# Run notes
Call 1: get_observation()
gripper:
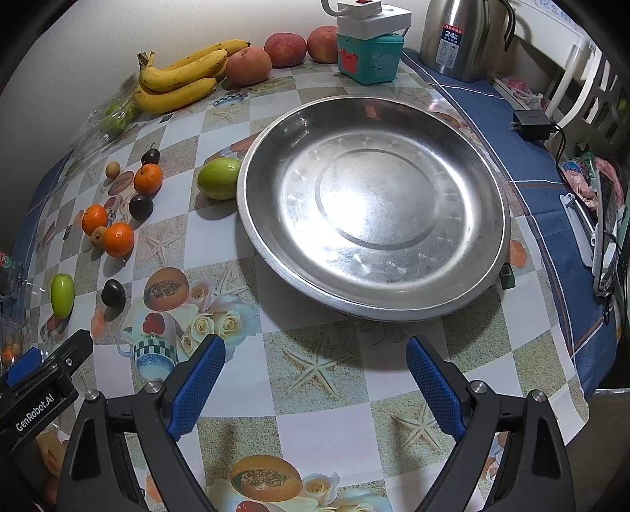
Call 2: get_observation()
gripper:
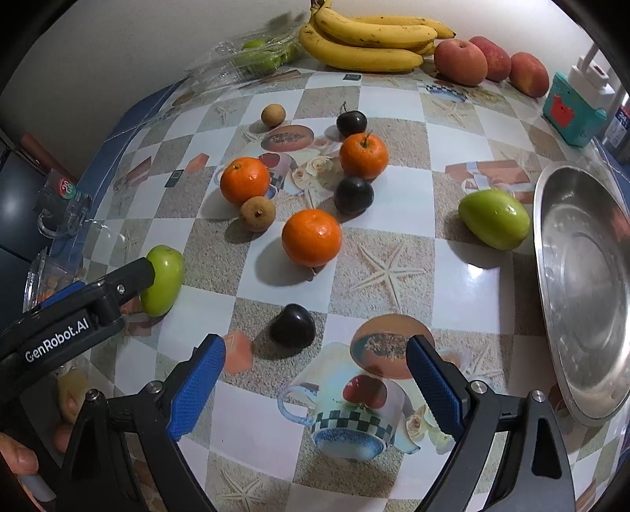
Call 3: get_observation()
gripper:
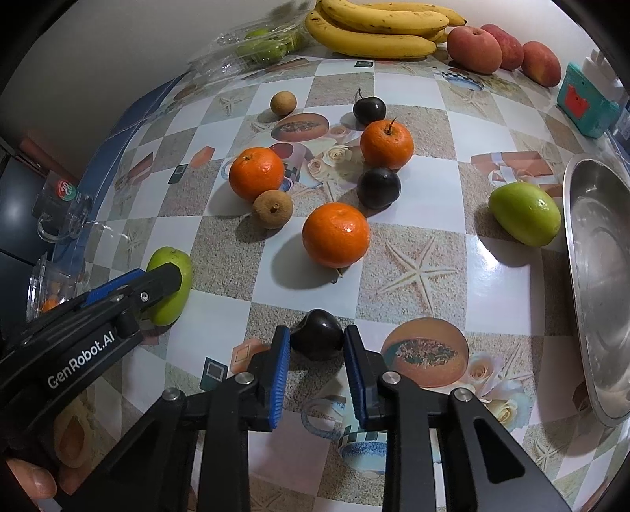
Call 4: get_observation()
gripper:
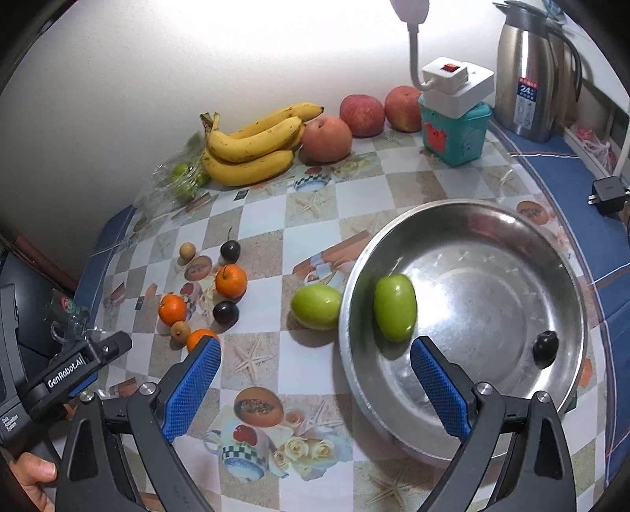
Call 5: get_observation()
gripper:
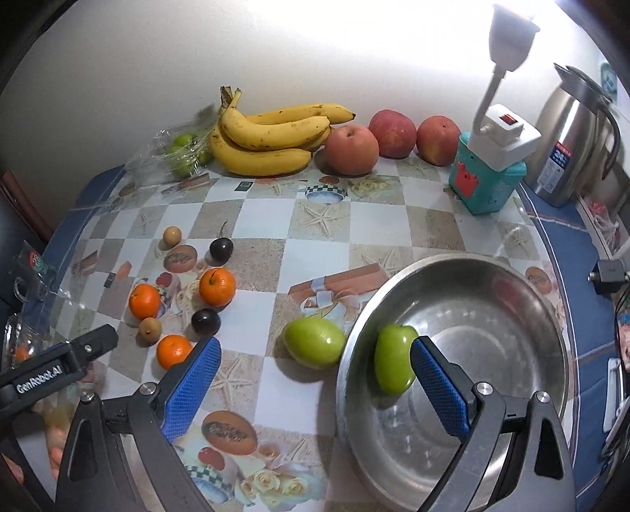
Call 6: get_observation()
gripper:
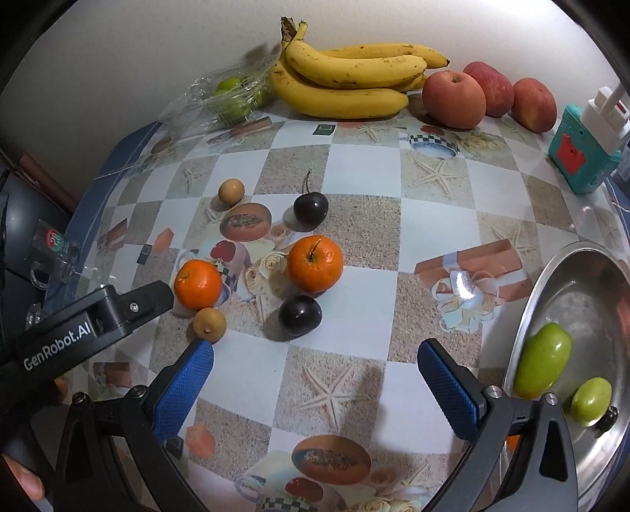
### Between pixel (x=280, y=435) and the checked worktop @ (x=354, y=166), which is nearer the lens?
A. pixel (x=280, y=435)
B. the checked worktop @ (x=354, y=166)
A

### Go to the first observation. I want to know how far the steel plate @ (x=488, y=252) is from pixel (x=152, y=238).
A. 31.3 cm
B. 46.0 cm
A

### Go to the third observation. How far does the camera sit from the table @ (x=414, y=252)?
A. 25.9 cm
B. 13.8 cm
B

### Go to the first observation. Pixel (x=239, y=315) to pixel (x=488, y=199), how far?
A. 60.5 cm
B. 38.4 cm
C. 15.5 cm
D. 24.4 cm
D

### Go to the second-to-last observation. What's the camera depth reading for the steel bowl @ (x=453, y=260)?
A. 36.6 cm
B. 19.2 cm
B

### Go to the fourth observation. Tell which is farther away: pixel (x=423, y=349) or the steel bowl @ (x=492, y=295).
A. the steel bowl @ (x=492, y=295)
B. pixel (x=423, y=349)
A

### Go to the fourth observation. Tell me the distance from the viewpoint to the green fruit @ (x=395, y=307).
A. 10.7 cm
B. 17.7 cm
B

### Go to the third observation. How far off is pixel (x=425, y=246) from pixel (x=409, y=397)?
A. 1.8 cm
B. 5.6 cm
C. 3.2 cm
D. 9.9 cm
D

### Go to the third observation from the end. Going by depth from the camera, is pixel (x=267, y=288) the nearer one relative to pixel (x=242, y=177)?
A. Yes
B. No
A

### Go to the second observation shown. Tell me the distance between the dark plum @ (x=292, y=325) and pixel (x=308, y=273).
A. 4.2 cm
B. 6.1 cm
A

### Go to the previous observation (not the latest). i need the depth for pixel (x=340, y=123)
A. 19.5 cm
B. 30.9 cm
B

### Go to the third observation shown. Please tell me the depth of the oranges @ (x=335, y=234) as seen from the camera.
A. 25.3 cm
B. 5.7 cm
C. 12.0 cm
C

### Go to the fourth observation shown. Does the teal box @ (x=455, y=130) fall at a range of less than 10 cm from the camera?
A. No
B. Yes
A

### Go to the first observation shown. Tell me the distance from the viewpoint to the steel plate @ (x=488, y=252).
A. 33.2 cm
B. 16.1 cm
B

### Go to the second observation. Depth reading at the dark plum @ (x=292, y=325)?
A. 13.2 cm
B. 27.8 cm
A

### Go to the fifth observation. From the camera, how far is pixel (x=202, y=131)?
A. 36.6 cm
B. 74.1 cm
A

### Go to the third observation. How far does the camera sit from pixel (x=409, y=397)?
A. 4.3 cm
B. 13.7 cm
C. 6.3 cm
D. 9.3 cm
C

